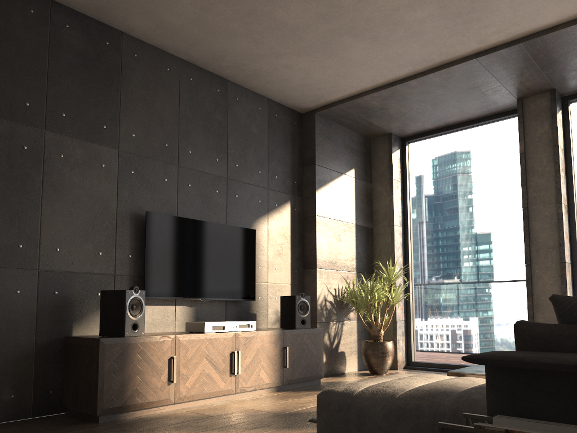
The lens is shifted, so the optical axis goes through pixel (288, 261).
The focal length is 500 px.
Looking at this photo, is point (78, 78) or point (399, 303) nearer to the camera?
point (78, 78)

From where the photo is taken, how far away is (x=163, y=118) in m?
4.40

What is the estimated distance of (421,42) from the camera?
435 centimetres

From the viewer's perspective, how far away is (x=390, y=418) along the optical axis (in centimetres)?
216

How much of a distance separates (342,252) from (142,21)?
325 cm

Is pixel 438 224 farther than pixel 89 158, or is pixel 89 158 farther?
pixel 438 224

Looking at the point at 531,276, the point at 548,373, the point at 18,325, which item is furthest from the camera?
the point at 531,276

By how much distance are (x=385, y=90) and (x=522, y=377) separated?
13.3ft

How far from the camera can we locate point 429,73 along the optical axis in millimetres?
4825

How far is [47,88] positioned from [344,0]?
231cm

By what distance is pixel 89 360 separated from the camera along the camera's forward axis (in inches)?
132

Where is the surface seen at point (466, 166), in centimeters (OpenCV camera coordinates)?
(216, -116, 602)

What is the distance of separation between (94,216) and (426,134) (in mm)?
4312

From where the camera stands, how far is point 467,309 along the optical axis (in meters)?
5.89

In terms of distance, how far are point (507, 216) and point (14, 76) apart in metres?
4.98

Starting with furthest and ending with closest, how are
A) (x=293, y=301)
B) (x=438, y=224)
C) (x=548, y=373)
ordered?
1. (x=438, y=224)
2. (x=293, y=301)
3. (x=548, y=373)

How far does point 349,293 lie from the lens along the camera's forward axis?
233 inches

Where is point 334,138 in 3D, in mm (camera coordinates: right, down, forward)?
(555, -1494, 6011)

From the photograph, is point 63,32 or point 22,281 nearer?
point 22,281

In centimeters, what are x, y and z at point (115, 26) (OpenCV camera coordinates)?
(-142, -193, 409)

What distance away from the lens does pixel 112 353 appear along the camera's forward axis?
3.33 m

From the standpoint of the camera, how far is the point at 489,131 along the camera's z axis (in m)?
5.87

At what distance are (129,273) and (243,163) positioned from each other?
173 centimetres
